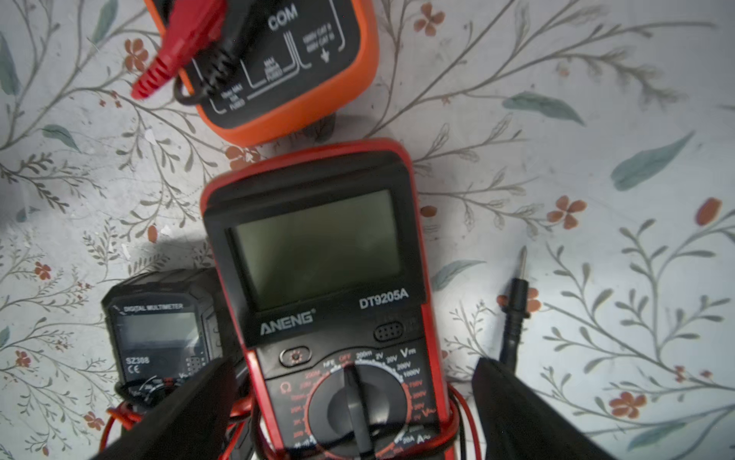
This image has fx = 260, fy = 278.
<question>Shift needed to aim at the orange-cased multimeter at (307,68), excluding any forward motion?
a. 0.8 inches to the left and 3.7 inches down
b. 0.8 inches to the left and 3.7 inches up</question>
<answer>b</answer>
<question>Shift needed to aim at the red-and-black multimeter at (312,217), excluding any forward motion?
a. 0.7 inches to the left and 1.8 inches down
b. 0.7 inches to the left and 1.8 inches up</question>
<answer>b</answer>
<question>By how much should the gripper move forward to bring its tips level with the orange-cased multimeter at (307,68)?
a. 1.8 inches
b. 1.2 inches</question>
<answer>a</answer>
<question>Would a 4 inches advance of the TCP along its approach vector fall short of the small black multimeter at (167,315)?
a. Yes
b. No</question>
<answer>b</answer>
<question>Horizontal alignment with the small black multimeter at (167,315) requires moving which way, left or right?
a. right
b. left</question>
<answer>b</answer>
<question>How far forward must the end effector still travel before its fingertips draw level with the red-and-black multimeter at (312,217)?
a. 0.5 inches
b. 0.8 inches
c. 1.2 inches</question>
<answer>c</answer>
